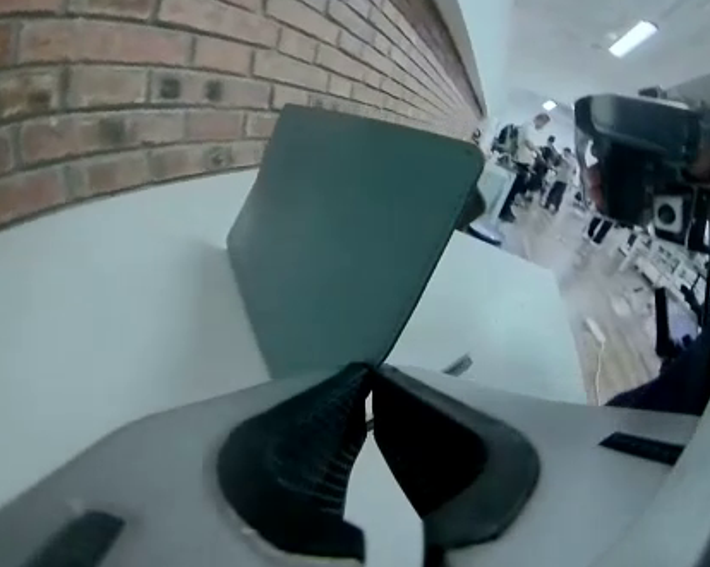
**Depth of the surface at [148, 74] from the viewer?**
23.0 cm

**What distance is there between the surface at [196, 180] and the surface at [568, 386]?**
57.5 cm

**Give the depth of the surface at [336, 76] relative to the camera.**
53.8 cm

**Distance from camera: which is greater, the surface at [530, 352] or the surface at [196, 180]?**
the surface at [196, 180]

**Give the 3D distance separating the surface at [409, 36] and the surface at [192, 268].**
107.4 cm

**Say the depth of the surface at [409, 36].**
68.8 cm

**the depth at the surface at [192, 268]?**
22.1 cm

